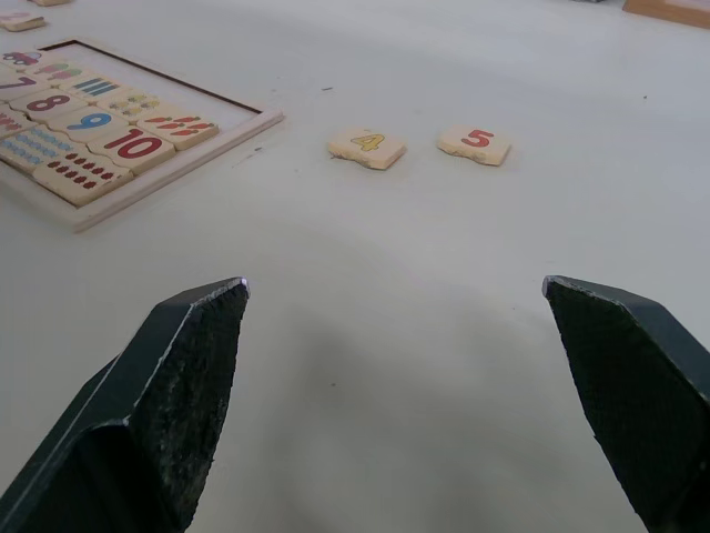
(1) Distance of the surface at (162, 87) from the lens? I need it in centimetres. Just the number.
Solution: 27.5
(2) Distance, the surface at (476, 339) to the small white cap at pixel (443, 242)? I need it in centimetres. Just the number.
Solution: no small white cap visible
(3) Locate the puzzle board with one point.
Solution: (155, 156)
